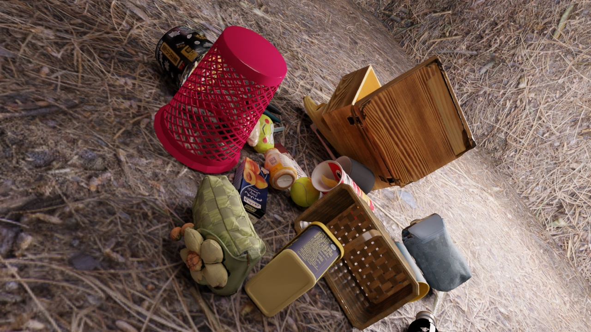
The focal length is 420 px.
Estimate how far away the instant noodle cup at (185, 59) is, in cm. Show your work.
Opposite edges: (202, 34), (169, 77)
Actual size across the view ~ 11.9 cm
Size in pixels = sqrt((202 - 169)**2 + (77 - 34)**2) = 54 px
Distance = focal length * actual size / size in pixels = 420 * 11.9 / 54 = 92.6 cm
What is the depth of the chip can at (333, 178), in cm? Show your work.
Opposite edges: (328, 160), (372, 211)
Actual size across the view ~ 15.1 cm
Size in pixels = sqrt((372 - 328)**2 + (211 - 160)**2) = 67 px
Distance = focal length * actual size / size in pixels = 420 * 15.1 / 67 = 94.7 cm
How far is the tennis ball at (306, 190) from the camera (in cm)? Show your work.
Opposite edges: (295, 180), (312, 204)
Actual size across the view ~ 6.3 cm
Size in pixels = sqrt((312 - 295)**2 + (204 - 180)**2) = 29 px
Distance = focal length * actual size / size in pixels = 420 * 6.3 / 29 = 91.2 cm
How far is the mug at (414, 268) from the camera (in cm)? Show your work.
Opposite edges: (400, 242), (414, 301)
Actual size across the view ~ 13.9 cm
Size in pixels = sqrt((414 - 400)**2 + (301 - 242)**2) = 61 px
Distance = focal length * actual size / size in pixels = 420 * 13.9 / 61 = 95.7 cm
